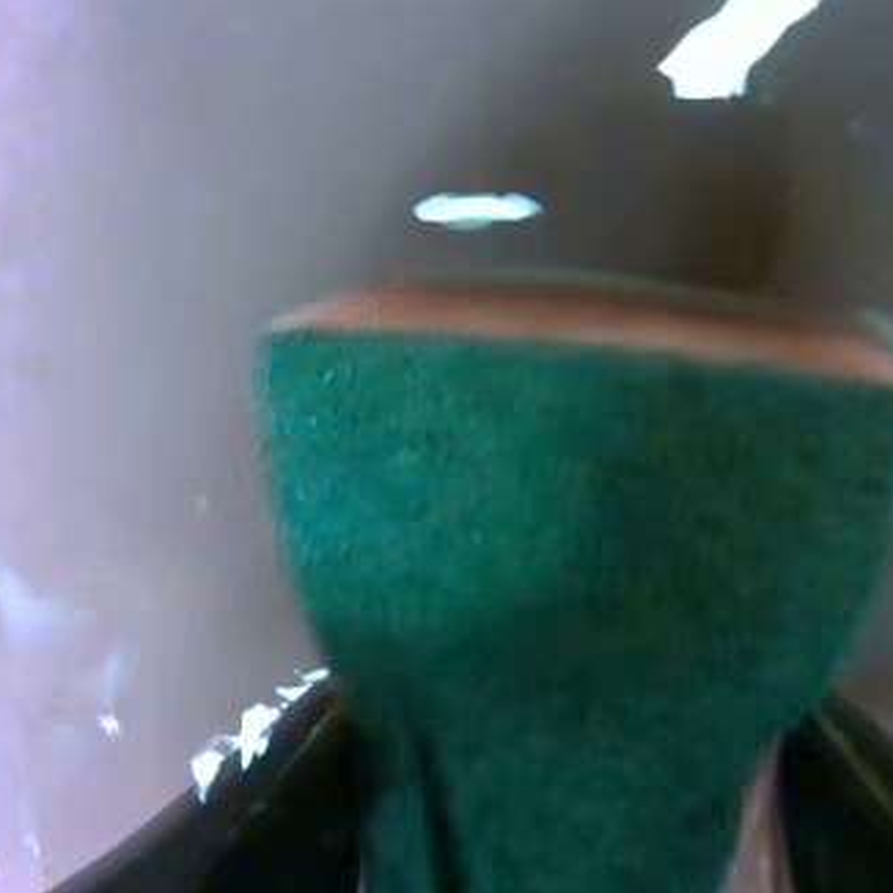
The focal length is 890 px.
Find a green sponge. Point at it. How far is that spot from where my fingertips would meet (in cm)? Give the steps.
Where the fingertips would meet: at (570, 725), depth ≈ 9.5 cm
Green sponge: at (589, 515), depth ≈ 7.4 cm
Forward = object depth - fingertip depth = 7.4 - 9.5 = -2.1 cm
Right of the fingertips ≈ 0.2 cm
Down from the fingertips ≈ -2.5 cm
Straight-line distance = √(forward² + right² + down²) = √((-2.1)² + 0.2² + (-2.5)²) = 3.3 cm
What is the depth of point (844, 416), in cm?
7.5
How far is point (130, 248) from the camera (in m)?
0.098
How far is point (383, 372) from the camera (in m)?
0.074
